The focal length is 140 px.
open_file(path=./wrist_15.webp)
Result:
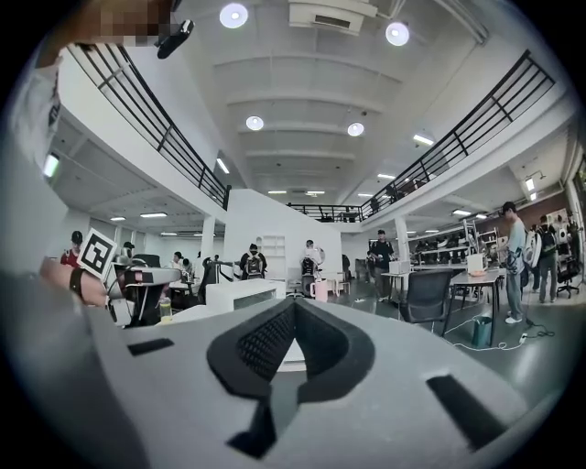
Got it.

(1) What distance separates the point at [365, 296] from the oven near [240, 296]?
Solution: 4.30 meters.
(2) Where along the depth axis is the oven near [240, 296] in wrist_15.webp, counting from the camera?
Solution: 0.59 meters.
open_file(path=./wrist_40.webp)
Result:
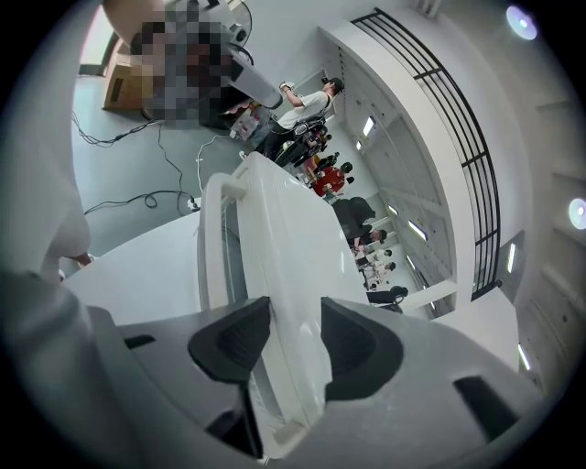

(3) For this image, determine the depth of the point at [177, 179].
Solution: 0.97 meters.
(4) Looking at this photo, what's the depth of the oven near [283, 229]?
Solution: 0.14 meters.
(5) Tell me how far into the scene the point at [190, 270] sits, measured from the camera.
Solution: 0.25 meters.
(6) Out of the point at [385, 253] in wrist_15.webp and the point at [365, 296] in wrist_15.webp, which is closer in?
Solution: The point at [385, 253] in wrist_15.webp.
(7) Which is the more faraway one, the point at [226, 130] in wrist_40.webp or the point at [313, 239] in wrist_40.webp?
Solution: The point at [226, 130] in wrist_40.webp.
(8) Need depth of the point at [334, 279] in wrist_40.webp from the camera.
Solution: 0.19 meters.
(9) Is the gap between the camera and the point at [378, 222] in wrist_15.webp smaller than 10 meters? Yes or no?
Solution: Yes.
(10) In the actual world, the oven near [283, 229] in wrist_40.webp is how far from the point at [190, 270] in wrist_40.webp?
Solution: 0.25 meters.
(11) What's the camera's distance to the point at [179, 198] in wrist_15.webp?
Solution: 2.49 meters.
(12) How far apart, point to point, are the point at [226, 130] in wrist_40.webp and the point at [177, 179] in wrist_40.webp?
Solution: 1.56 meters.
